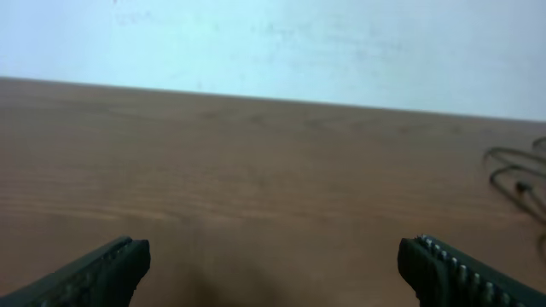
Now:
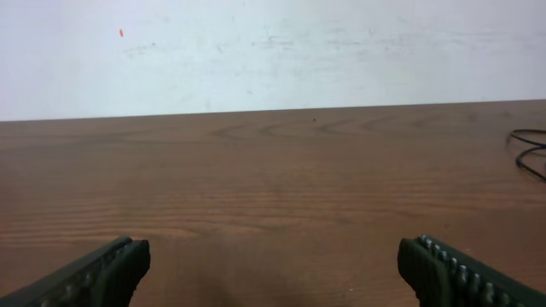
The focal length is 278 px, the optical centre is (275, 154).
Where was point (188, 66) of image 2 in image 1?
[182, 43]
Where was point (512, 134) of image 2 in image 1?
[490, 151]
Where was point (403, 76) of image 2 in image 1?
[396, 81]
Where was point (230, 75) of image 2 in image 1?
[225, 57]
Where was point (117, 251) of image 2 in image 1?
on the gripper
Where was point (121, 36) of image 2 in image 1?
[114, 0]
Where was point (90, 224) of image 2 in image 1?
[64, 197]
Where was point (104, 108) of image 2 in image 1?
[88, 75]
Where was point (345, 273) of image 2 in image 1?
[321, 271]
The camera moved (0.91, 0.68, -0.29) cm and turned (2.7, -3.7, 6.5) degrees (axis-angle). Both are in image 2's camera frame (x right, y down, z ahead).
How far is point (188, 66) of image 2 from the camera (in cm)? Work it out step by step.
Match in image 1: (182, 43)
Lens distortion: small
With the camera's turn undone = (182, 43) rotated by (-2.7, 3.7, -6.5) degrees = (192, 70)
Disparity in x = 192 - 188 = 4 px, too small to triangulate
Estimated depth ≈ 55.0 cm
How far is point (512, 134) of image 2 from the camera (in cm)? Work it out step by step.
Match in image 1: (490, 151)
Lens distortion: small
With the camera's turn undone = (490, 151) rotated by (-2.7, 3.7, -6.5) degrees = (519, 138)
Disparity in x = 519 - 512 = 7 px, too small to triangulate
Estimated depth ≈ 52.1 cm
